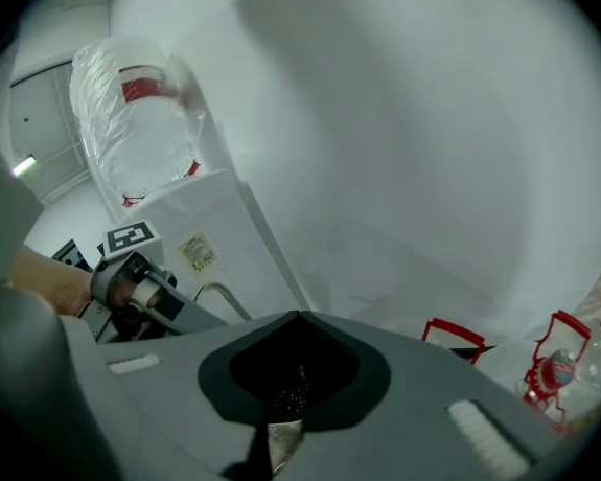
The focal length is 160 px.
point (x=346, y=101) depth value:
0.181 m
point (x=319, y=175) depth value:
0.274 m
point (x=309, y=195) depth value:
0.307 m
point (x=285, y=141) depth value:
0.262 m
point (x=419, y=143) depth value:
0.169 m
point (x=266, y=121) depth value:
0.253 m
